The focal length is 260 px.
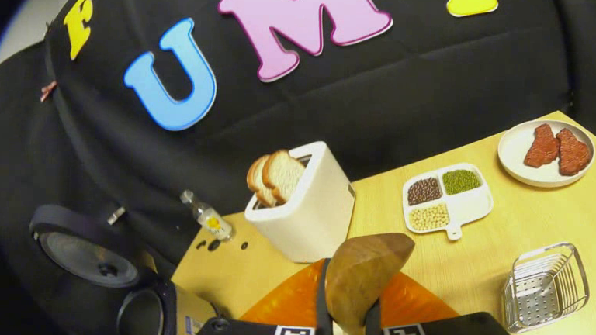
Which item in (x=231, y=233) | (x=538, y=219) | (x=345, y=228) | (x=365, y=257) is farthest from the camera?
(x=231, y=233)

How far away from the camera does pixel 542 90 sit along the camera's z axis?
0.439m

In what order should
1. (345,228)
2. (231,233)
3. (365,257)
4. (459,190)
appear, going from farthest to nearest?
(231,233) > (345,228) > (459,190) > (365,257)

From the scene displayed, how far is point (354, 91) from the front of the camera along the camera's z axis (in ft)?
1.830

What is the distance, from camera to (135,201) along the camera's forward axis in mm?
858

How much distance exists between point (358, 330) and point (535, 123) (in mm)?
566

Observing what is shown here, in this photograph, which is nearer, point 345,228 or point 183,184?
point 345,228

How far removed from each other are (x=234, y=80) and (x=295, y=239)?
0.449 m

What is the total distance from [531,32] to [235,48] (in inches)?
32.74

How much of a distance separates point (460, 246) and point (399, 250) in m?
0.305

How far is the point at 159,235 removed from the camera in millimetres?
952

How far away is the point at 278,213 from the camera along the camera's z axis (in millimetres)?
369

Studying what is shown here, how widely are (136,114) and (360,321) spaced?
0.878m

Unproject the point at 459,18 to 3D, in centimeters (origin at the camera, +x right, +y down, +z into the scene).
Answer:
(37.4, -41.3, 40.5)

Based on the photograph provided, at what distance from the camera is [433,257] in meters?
0.314

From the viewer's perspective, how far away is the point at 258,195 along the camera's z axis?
0.414 m

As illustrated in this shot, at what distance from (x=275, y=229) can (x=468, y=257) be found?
0.303m

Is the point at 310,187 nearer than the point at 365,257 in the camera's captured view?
No

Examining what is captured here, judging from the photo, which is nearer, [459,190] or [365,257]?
[365,257]

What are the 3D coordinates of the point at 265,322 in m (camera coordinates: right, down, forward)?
(-0.017, 0.069, 0.080)

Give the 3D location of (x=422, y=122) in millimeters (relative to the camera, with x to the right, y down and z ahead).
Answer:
(318, -129, 573)

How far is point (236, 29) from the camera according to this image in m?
0.504

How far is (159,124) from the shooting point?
0.681 meters
